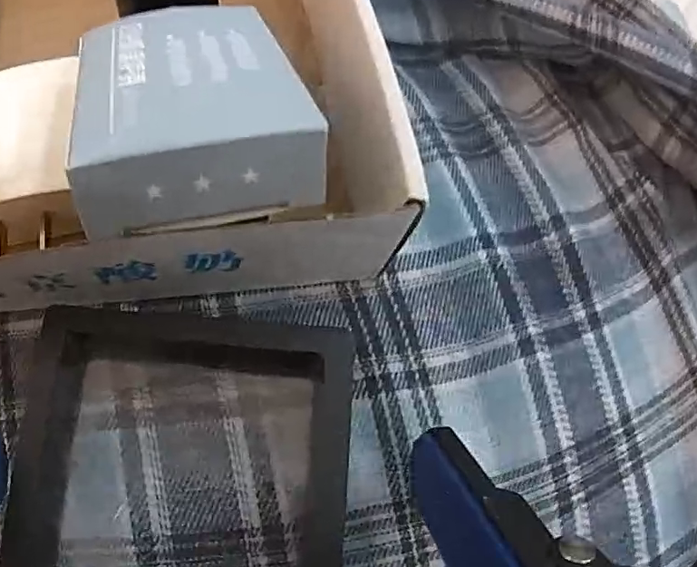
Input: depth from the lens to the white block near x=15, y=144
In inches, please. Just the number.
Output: 4.7
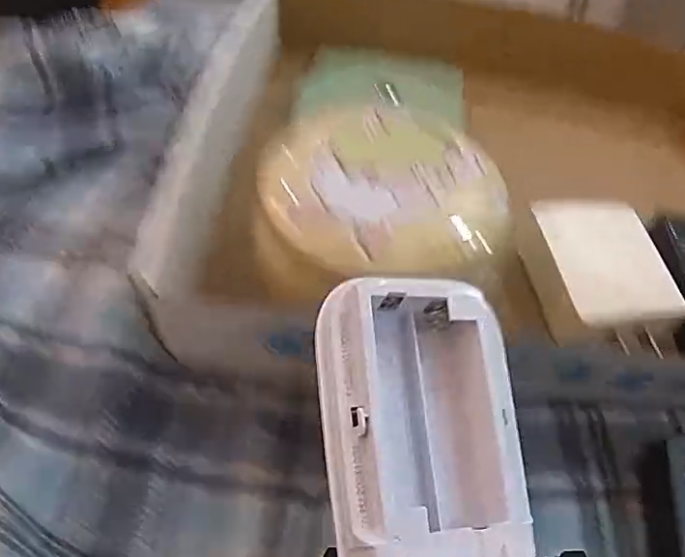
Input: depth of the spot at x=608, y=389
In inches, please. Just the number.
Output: 6.4
